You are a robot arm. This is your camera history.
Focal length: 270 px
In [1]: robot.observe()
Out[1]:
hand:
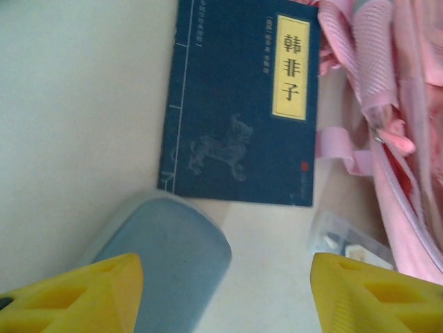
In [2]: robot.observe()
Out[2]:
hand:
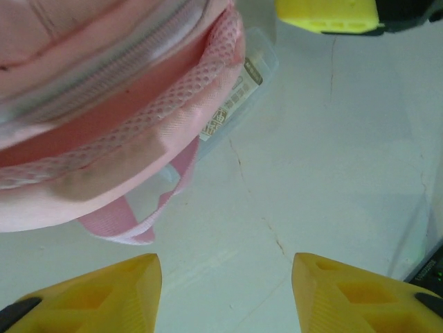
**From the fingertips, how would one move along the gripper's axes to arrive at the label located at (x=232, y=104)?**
right 0.5 centimetres; up 2.7 centimetres; forward 12.6 centimetres

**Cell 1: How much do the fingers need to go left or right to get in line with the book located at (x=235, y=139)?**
right 0.8 centimetres

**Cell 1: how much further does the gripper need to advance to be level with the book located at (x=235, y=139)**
13.4 centimetres

